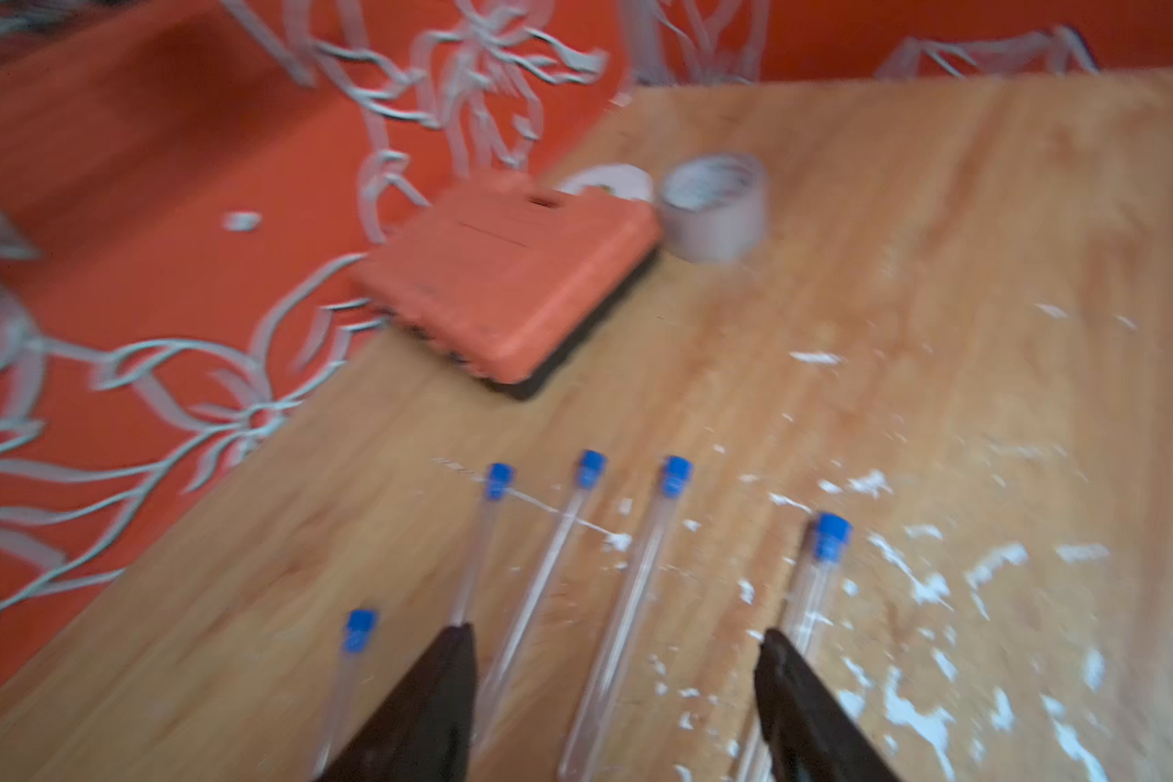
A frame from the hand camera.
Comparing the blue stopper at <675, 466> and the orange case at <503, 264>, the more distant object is the orange case.
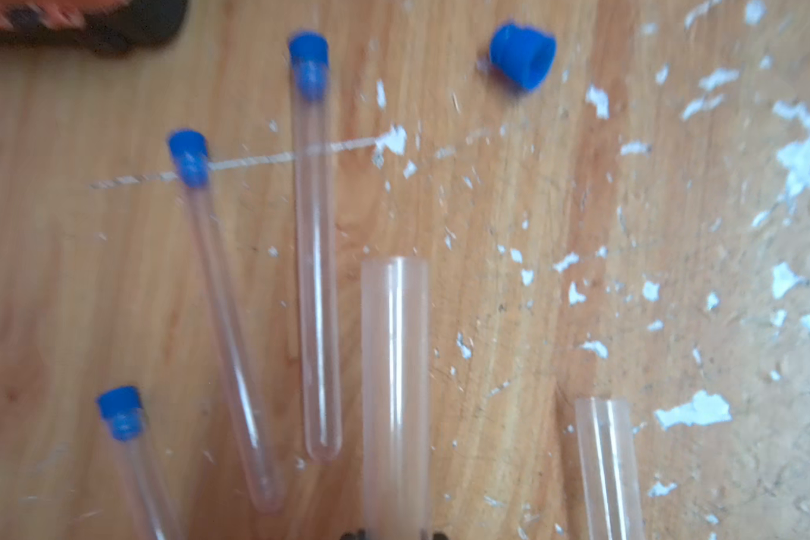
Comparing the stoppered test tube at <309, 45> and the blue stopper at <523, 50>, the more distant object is the stoppered test tube.
